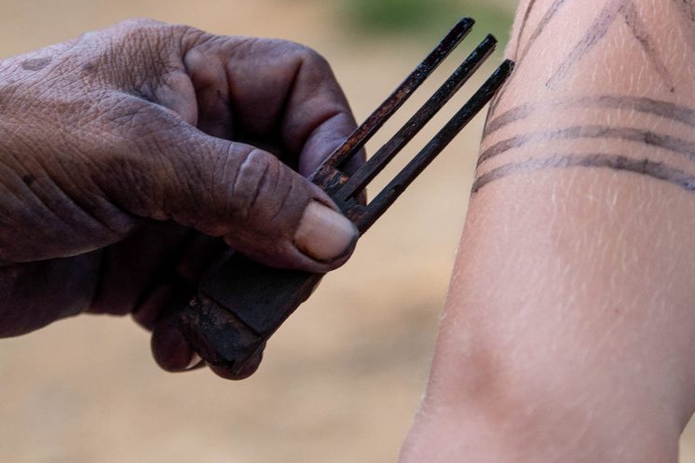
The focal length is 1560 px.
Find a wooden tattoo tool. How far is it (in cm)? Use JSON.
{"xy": [279, 293], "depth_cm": 47.1}
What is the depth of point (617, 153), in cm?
43.6
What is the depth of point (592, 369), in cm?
41.1
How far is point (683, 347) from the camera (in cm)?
42.0
